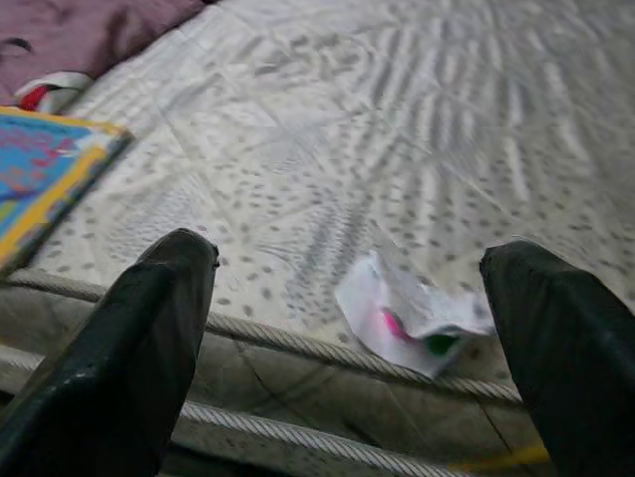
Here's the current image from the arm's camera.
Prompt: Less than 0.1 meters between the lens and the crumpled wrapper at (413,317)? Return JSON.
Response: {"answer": false}

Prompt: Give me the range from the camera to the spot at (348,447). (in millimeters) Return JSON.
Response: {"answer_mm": 262}

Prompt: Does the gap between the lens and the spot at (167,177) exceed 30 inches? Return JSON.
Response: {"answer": false}

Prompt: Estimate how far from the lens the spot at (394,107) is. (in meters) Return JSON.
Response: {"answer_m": 0.439}

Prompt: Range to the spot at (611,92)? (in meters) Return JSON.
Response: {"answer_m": 0.467}

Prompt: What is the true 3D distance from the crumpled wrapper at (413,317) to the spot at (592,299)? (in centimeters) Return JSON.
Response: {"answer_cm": 16.8}

